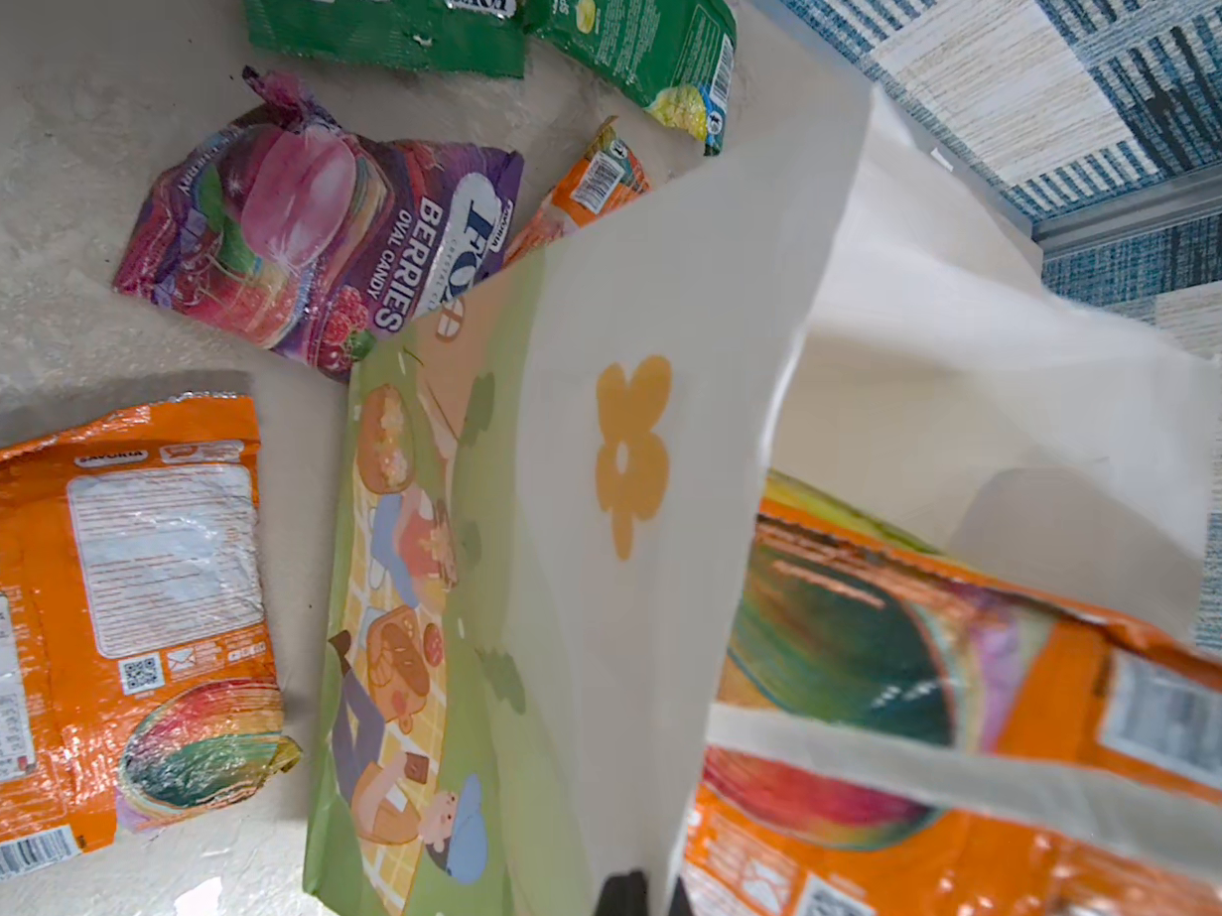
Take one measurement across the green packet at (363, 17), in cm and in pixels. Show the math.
Physical span ≈ 12.7 cm
Endpoints: (246, 17), (515, 17)
Apparent span = 515 - 246 = 269 px
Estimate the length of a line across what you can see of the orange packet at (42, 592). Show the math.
Physical span ≈ 13.7 cm
Endpoints: (10, 447), (99, 847)
Apparent span = √((99 - 10)² + (847 - 447)²) = 410 px
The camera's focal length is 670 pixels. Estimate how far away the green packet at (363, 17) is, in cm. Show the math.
Distance = focal length × physical span / apparent span = 670 × 12.7 / 269 = 31.6 cm
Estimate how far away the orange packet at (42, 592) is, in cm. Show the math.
Distance = focal length × physical span / apparent span = 670 × 13.7 / 410 = 22.4 cm
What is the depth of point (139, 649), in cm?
24.2
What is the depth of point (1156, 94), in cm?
57.1
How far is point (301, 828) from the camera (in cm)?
30.5
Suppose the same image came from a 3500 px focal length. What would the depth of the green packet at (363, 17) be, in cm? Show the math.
Distance = focal length × physical span / apparent span = 3500 × 12.7 / 269 = 165.2 cm
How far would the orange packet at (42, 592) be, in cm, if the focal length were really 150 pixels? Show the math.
Distance = focal length × physical span / apparent span = 150 × 13.7 / 410 = 5.0 cm
